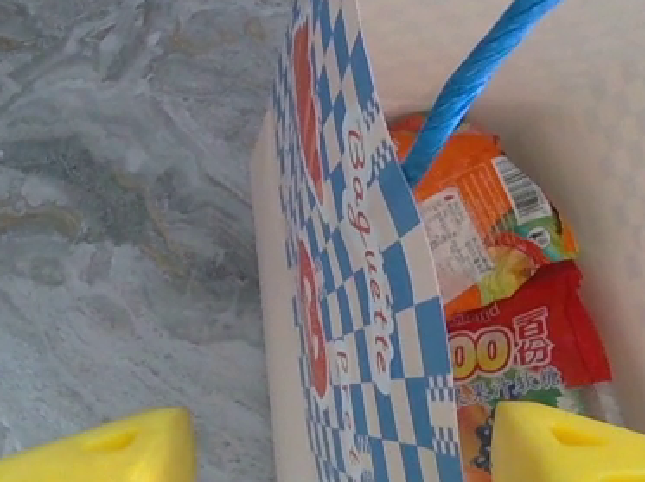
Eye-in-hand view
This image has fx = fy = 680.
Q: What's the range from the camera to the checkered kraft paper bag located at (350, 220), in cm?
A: 15.4
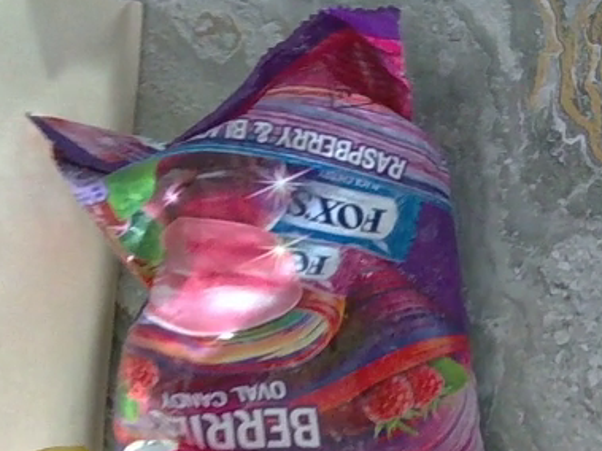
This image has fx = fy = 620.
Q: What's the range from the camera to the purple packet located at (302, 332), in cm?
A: 16.4
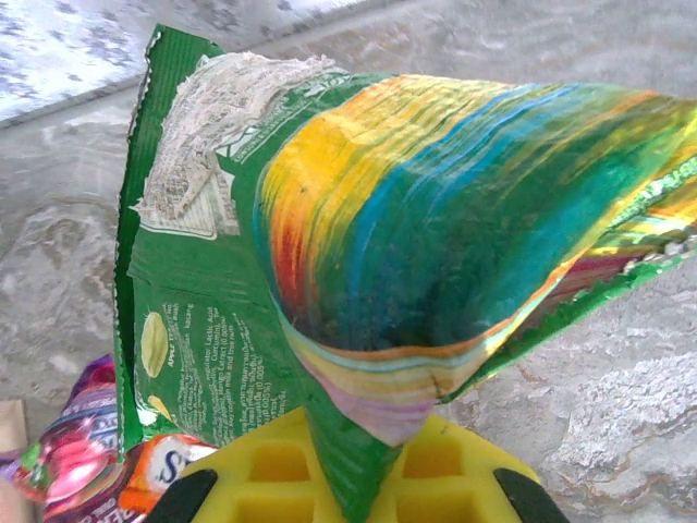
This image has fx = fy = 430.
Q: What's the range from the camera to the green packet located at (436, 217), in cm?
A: 5.6
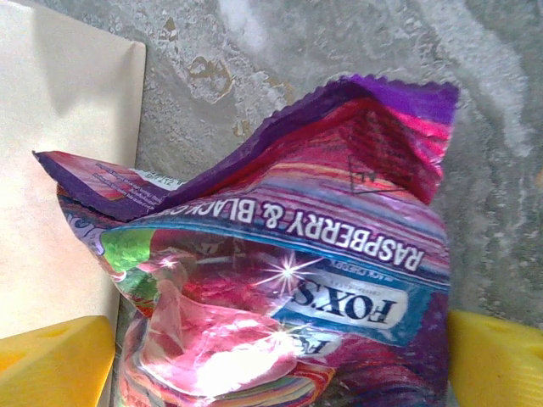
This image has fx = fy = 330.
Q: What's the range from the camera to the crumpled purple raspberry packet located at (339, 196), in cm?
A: 7.1
